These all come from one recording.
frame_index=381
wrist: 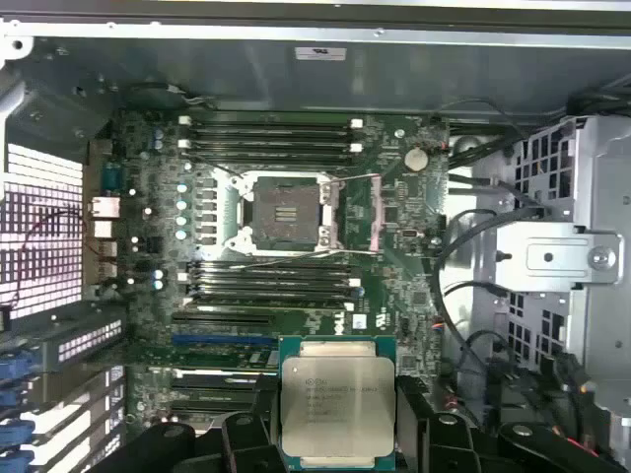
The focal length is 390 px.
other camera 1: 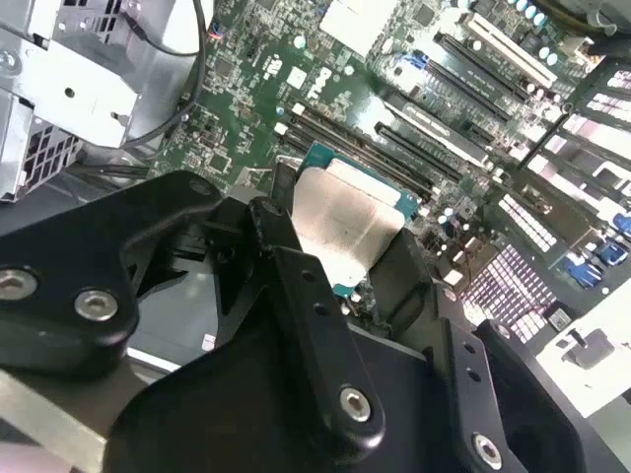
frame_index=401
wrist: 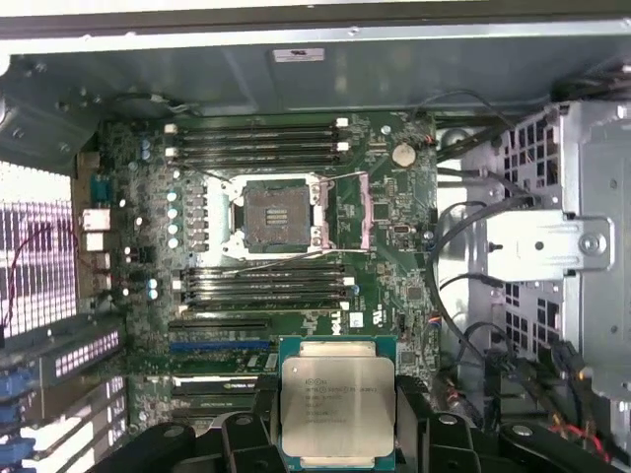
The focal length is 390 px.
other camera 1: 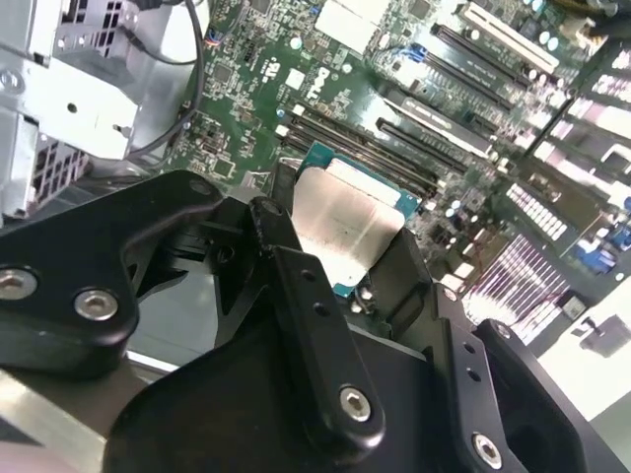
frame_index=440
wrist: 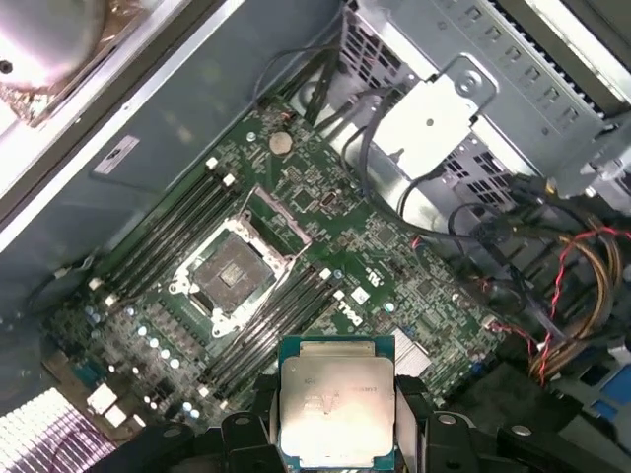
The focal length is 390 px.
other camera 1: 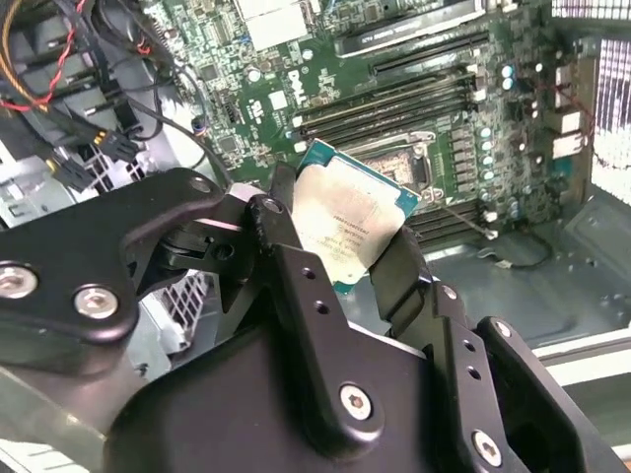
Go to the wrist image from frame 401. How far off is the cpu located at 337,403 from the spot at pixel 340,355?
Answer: 17 mm
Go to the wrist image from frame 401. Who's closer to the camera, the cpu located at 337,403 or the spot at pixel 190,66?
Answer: the cpu located at 337,403
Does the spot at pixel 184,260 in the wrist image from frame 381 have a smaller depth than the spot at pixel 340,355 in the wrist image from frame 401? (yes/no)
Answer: no
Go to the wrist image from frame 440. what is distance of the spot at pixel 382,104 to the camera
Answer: 279 mm
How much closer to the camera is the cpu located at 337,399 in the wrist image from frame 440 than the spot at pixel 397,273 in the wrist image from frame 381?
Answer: 208 mm
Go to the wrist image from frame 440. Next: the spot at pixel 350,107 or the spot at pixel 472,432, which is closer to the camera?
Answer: the spot at pixel 472,432
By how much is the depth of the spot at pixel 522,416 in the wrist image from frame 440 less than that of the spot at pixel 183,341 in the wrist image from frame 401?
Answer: 90 mm
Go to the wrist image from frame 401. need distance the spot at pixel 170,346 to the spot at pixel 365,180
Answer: 230 mm
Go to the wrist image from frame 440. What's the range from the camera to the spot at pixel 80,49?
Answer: 358 mm
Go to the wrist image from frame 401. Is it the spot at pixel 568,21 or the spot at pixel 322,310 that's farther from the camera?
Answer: the spot at pixel 322,310
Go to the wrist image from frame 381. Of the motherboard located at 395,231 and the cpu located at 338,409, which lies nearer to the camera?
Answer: the cpu
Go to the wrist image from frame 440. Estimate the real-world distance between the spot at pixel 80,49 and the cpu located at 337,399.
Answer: 392 mm
